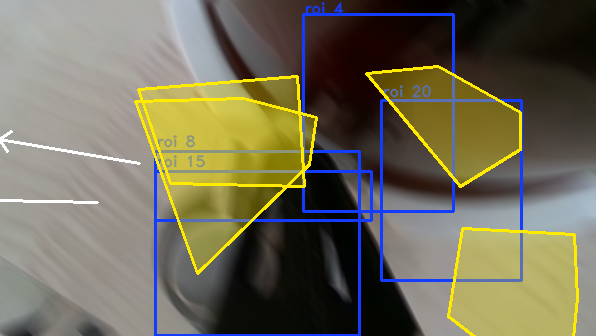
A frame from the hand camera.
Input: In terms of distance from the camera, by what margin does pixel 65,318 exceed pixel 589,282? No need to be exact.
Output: The front-to-back separation from pixel 589,282 back to pixel 65,318 is 47 cm.
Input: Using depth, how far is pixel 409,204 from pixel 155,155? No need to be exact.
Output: The direct distance between pixel 409,204 and pixel 155,155 works out to 29 cm.
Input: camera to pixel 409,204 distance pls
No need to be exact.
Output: The camera sees pixel 409,204 at a depth of 14 cm.
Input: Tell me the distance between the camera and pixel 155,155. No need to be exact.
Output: Judging by eye, pixel 155,155 is 39 cm from the camera.
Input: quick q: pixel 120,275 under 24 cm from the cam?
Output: No
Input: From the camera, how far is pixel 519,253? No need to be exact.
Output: In camera coordinates, pixel 519,253 has a depth of 38 cm.
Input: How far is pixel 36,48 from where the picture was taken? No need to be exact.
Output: The distance between the lens and pixel 36,48 is 40 cm.
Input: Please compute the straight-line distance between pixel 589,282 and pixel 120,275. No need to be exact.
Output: The distance of pixel 589,282 from pixel 120,275 is about 38 cm.
